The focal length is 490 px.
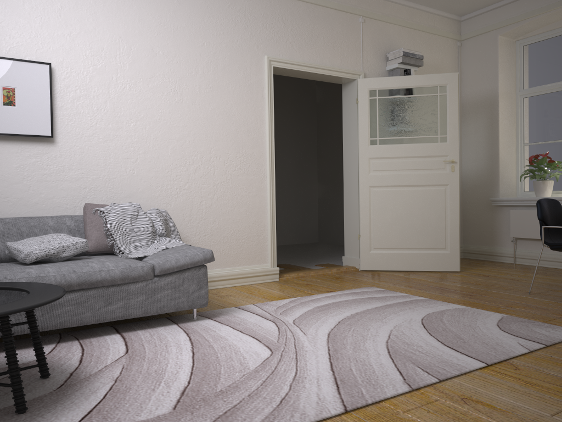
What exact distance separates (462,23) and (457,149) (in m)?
2.24

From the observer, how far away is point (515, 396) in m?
2.03

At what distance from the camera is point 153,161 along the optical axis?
168 inches

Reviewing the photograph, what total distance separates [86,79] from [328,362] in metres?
3.04

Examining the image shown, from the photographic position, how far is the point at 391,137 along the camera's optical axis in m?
5.42

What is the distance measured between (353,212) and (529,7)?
125 inches

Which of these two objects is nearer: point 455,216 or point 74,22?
point 74,22

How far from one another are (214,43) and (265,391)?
3479mm

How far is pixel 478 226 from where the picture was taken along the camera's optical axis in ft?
20.9

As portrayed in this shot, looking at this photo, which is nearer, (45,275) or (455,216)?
(45,275)

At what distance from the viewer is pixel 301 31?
16.7 feet

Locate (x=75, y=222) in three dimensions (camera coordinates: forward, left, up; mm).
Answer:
(3637, 1683, -84)

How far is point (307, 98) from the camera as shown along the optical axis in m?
9.22

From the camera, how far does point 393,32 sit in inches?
230

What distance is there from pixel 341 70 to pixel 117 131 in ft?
8.26

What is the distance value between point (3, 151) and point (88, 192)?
66 centimetres

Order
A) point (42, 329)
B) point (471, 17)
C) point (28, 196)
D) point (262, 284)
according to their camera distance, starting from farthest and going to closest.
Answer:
1. point (471, 17)
2. point (262, 284)
3. point (28, 196)
4. point (42, 329)

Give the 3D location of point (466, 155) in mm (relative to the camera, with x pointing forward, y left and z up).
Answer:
(6493, -2221, 744)

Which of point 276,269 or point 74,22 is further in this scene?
point 276,269

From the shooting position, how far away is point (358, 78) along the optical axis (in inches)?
216

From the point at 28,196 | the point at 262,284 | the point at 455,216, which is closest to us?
the point at 28,196

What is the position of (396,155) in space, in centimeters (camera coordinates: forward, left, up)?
(541, -107, 62)

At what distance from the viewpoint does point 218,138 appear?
15.1ft
